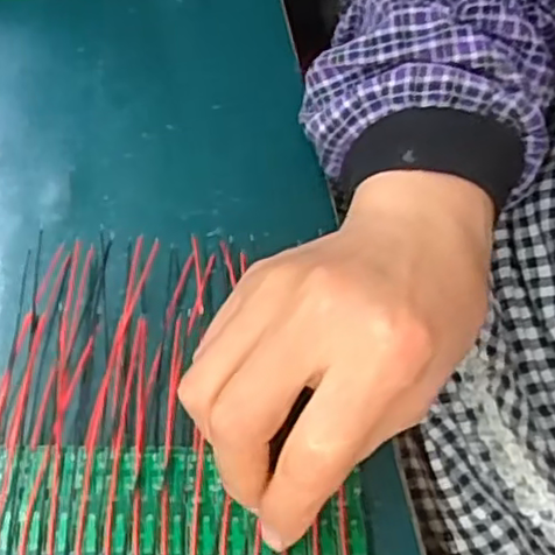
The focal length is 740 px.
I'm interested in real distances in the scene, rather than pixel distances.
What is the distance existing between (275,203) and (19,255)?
0.410 feet

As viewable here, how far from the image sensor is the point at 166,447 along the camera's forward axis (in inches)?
11.54

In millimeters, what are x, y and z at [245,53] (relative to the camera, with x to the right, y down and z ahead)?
(-19, -123, 396)

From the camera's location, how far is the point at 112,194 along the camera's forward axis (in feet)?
1.158

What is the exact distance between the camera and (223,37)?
39.9 cm

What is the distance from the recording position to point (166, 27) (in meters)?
0.397

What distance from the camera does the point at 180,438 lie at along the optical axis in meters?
0.295

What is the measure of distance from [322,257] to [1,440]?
148 mm

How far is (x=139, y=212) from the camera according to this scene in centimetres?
34.9

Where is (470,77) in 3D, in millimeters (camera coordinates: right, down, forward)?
(76, -83, 315)

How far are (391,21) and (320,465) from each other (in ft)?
0.664

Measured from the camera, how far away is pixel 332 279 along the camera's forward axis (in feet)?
0.799

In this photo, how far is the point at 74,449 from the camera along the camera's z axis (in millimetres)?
290

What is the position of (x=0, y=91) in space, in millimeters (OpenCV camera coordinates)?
(-149, -100, 372)

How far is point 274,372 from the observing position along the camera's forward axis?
0.239m
